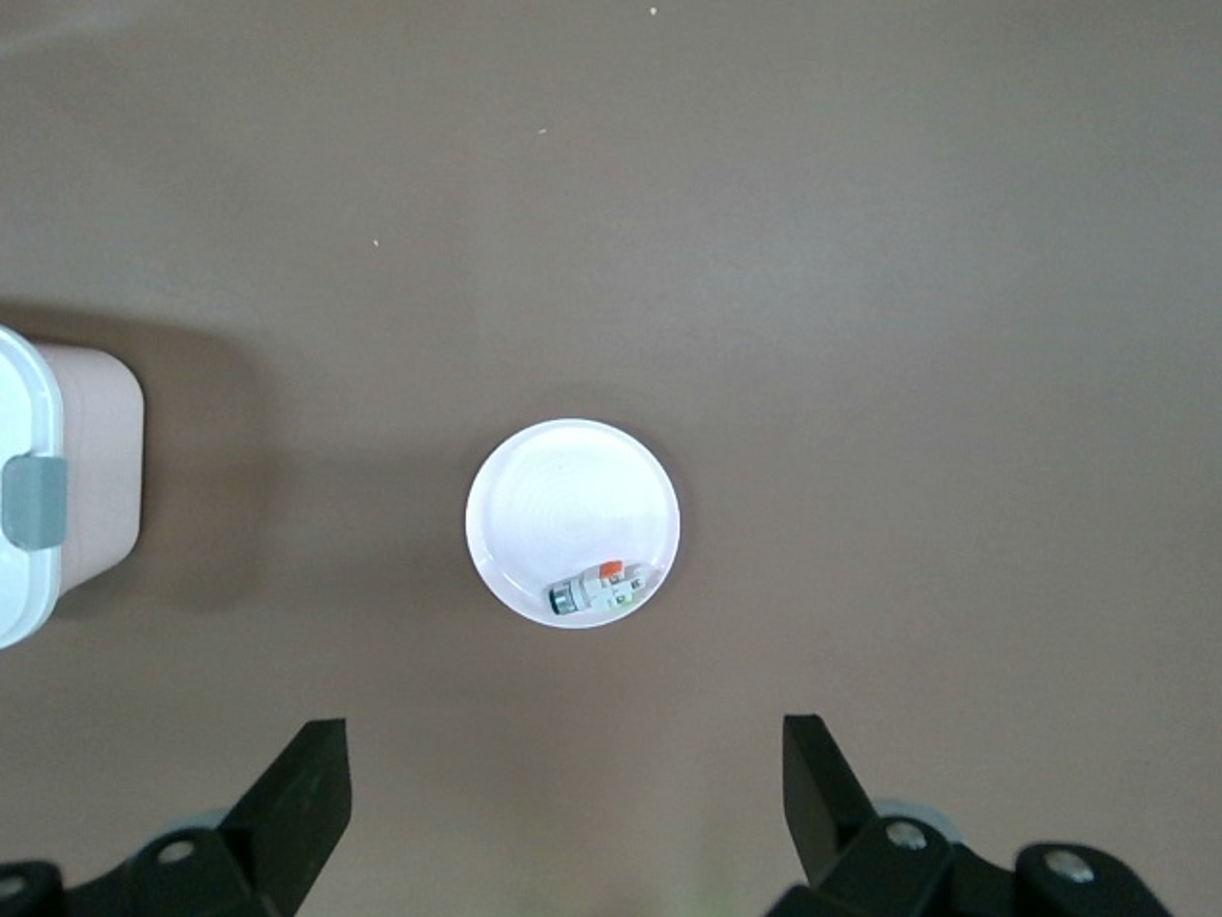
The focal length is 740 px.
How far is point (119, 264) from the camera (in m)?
0.631
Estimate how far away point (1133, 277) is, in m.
0.611
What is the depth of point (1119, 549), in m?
0.645
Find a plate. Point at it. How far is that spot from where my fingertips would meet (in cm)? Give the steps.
Where the fingertips would meet: at (567, 730), depth: about 16.4 cm
Plate: at (569, 495), depth: about 64.9 cm
Forward = object depth - fingertip depth = 64.9 - 16.4 = 48.5 cm
Right of the fingertips: about -2.9 cm
Down from the fingertips: about -3.0 cm
Straight-line distance = sqrt(forward^2 + right^2 + down^2) = sqrt(48.5^2 + (-2.9)^2 + (-3.0)^2) = 48.7 cm
